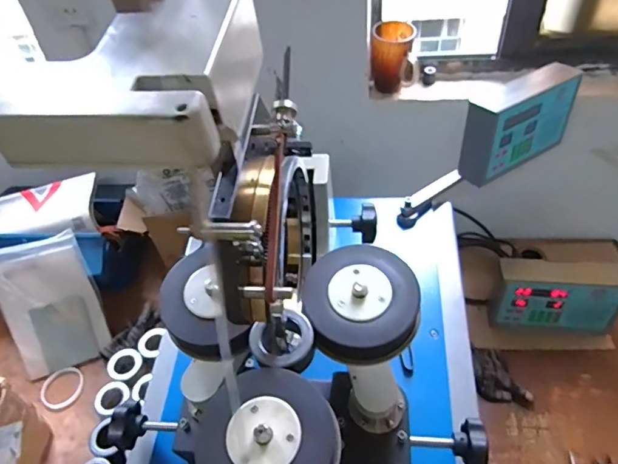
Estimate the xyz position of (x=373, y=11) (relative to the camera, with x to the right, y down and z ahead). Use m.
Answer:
(0.123, -0.417, 0.878)

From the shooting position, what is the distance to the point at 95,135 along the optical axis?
0.220 meters

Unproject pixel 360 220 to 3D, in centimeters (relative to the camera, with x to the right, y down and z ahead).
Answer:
(8.0, -1.8, 71.7)

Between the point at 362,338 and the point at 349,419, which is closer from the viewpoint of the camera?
the point at 362,338

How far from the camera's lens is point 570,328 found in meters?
0.927

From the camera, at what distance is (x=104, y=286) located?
100.0 cm

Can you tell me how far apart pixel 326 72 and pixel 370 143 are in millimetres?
179

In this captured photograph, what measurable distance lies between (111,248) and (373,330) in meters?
0.729

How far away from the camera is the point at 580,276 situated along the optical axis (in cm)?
85.3

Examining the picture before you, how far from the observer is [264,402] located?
0.459 meters

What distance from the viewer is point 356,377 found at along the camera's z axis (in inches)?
22.34

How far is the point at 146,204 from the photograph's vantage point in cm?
101.4

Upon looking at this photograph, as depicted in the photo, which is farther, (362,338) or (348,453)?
(348,453)

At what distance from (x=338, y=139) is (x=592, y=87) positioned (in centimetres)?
50.8

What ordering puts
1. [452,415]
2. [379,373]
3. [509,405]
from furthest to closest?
[509,405]
[452,415]
[379,373]

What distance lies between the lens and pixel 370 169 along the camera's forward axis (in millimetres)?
1025

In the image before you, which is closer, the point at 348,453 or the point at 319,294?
the point at 319,294

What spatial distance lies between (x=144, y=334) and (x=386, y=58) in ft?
2.448

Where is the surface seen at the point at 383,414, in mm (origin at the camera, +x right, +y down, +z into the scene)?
(88, 215, 547)

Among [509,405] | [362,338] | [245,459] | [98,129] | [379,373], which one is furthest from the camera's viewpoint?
[509,405]

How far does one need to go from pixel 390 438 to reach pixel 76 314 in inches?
28.24

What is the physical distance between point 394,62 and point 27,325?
911 mm

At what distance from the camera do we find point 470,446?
55.9 cm
